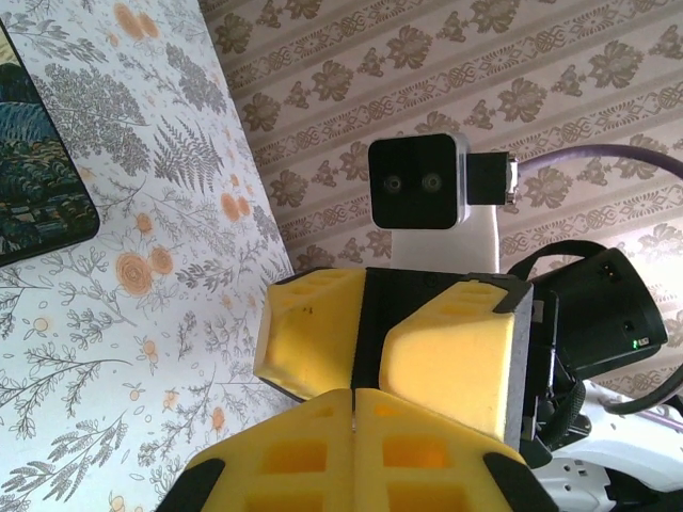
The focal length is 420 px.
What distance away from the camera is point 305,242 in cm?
75.4

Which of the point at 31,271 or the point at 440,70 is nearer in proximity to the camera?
the point at 31,271

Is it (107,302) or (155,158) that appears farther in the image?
(155,158)

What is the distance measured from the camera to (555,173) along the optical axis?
25.57 inches

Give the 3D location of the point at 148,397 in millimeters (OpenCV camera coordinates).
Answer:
(-160, 115, 336)

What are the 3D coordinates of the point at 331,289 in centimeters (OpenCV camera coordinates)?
(-0.5, 1.2, 14.9)

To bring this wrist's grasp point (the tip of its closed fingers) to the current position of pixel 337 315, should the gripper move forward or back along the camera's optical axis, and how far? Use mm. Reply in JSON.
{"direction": "forward", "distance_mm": 60}

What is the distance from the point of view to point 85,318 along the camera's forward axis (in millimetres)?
303

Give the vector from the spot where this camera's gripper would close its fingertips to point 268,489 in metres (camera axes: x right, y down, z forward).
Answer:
(-0.013, -0.001, -0.035)

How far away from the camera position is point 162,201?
1.406 feet

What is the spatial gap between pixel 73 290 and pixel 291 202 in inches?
18.65

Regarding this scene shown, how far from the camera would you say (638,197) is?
0.631 metres

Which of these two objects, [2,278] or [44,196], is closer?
[44,196]

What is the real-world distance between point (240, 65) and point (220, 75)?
3.03 inches

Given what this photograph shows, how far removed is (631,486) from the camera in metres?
0.385

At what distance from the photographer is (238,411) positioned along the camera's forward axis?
44.2 cm

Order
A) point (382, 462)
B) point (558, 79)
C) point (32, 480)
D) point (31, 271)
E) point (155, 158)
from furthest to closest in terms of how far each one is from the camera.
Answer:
point (558, 79) → point (155, 158) → point (31, 271) → point (32, 480) → point (382, 462)

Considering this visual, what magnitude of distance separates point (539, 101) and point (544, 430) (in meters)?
0.540

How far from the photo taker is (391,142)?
18.3cm

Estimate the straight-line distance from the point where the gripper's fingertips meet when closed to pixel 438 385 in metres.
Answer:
0.022

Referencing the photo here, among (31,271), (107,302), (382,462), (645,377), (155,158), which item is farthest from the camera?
(645,377)

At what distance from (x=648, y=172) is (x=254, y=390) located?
647mm

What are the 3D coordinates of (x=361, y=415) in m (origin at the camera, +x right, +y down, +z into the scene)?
(0.003, 0.030, 0.077)

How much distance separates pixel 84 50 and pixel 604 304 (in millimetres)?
470

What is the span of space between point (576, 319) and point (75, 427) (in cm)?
31.4

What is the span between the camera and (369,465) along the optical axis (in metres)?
0.062

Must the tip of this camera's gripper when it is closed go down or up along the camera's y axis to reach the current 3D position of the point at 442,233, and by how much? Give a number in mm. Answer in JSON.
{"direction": "up", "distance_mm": 45}
